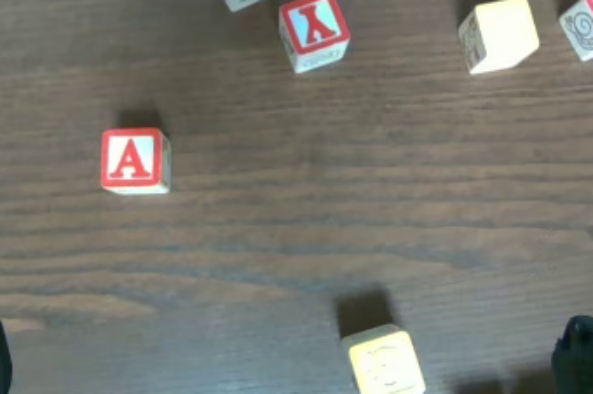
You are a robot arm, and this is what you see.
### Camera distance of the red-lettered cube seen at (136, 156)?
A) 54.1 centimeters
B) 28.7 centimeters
B) 28.7 centimeters

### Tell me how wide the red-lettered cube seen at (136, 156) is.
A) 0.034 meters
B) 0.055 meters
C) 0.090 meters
A) 0.034 meters

